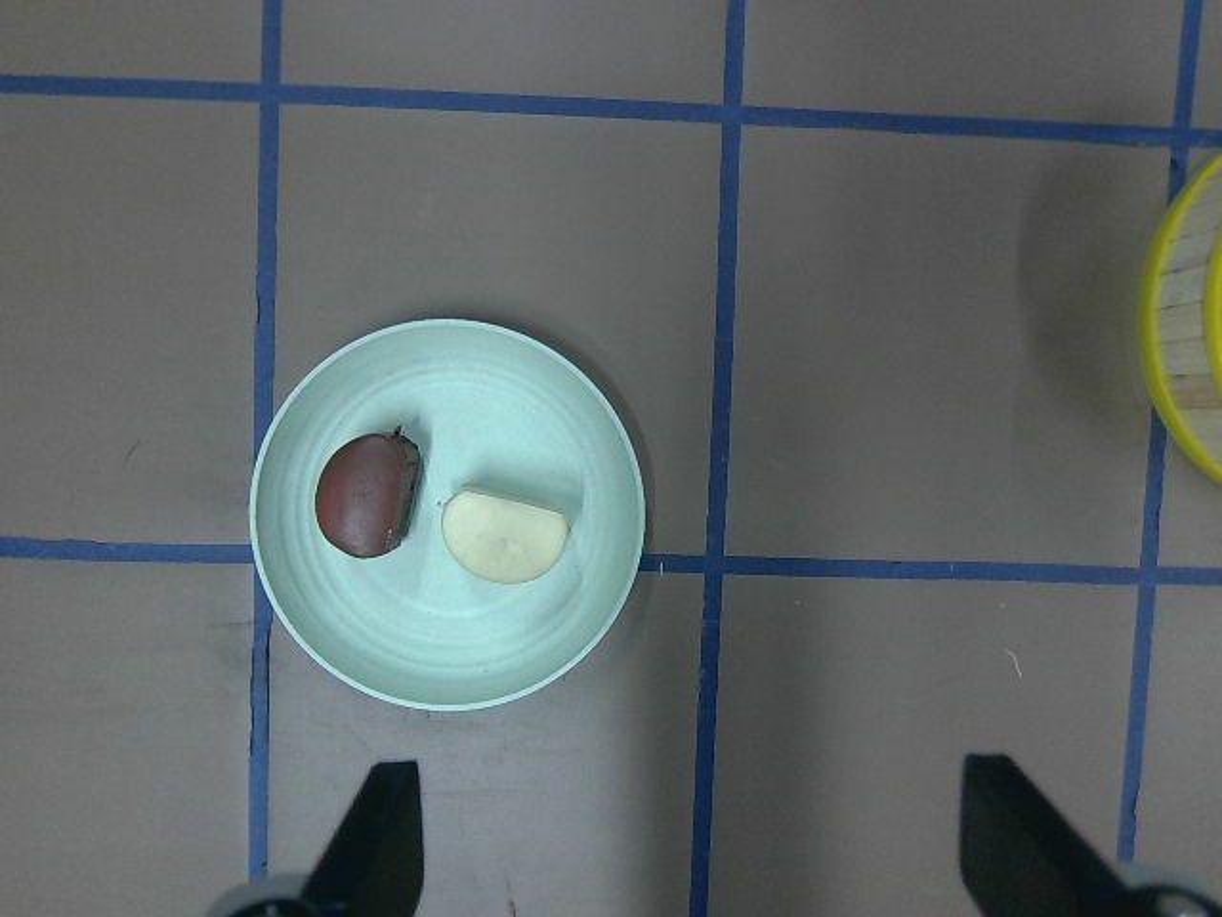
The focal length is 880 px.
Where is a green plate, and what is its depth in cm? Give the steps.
Pixel: (503, 415)
Edge pixels: (251, 514), (644, 514)
Span in the image = 644 - 251 = 393 px
Real span ≈ 19.9 cm
Depth = focal length · real span / span in the image = 880 · 19.9 / 393 = 44.6 cm
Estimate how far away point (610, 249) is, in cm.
46.9
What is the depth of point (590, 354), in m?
0.472
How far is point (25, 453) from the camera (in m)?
0.464
